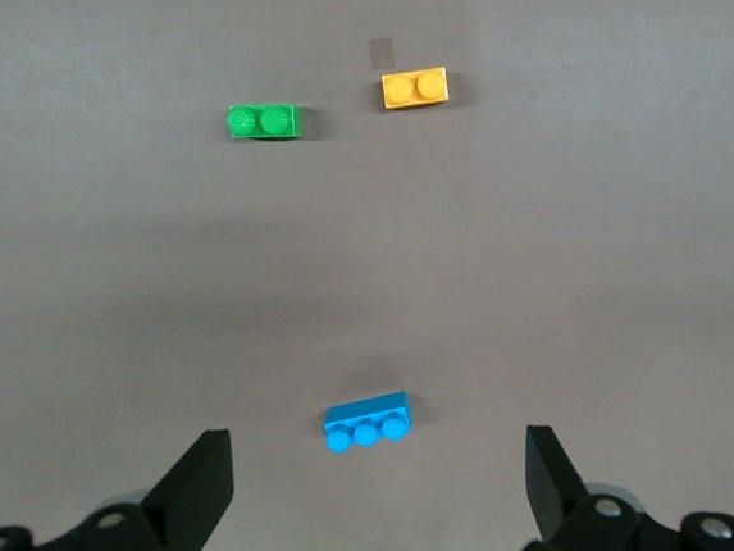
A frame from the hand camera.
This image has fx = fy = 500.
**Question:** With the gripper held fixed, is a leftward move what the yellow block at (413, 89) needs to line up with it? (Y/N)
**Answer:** Y

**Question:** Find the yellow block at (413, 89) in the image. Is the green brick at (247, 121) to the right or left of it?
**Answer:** left

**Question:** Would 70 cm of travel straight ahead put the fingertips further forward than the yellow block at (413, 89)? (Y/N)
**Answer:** Y

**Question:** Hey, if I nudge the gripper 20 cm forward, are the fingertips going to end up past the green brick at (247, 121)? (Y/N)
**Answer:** N

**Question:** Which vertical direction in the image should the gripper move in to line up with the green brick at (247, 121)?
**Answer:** up

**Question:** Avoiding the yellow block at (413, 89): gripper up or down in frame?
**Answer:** down

